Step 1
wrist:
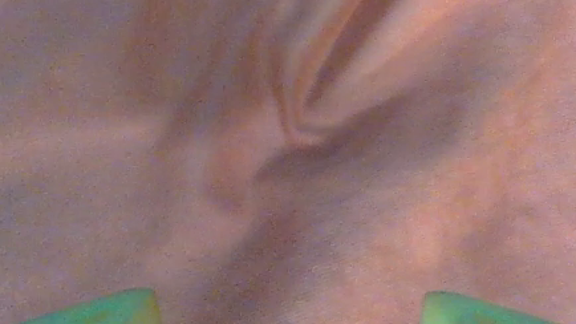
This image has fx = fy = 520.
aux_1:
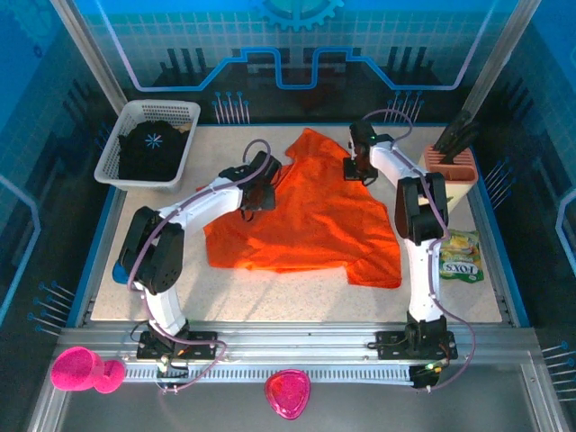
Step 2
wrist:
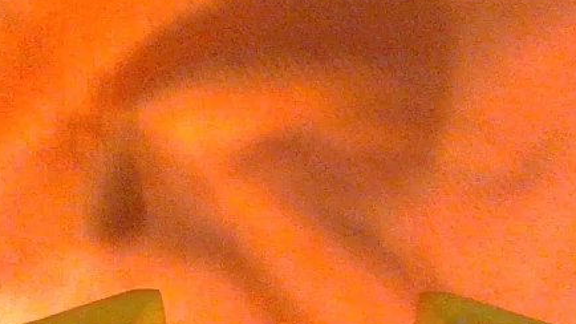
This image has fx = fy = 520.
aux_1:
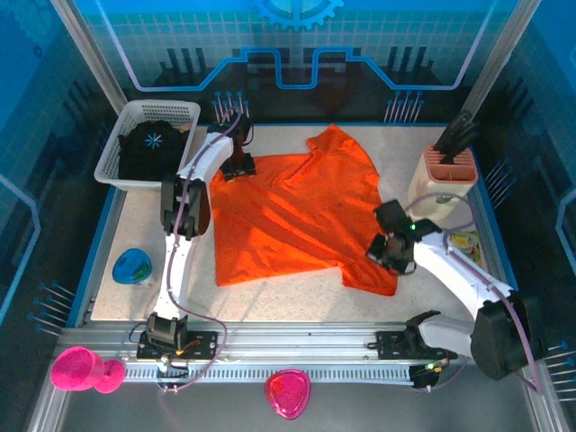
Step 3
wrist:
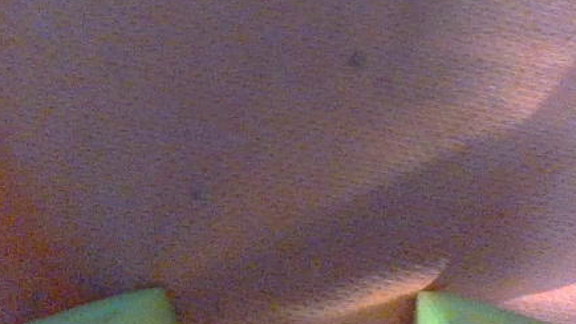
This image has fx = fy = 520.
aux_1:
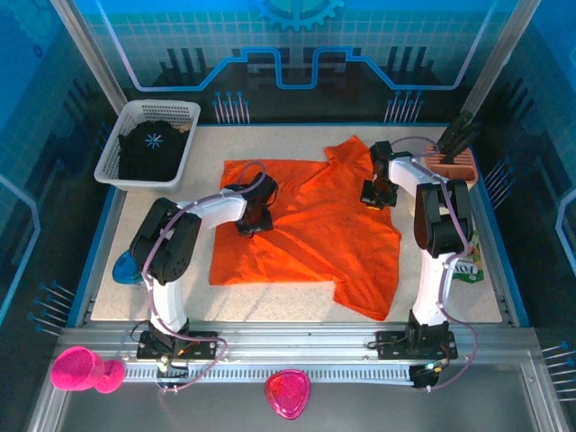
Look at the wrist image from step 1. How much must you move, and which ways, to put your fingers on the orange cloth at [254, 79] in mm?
left by 13, up by 7 and forward by 101
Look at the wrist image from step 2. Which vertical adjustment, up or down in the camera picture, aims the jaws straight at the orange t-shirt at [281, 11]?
up
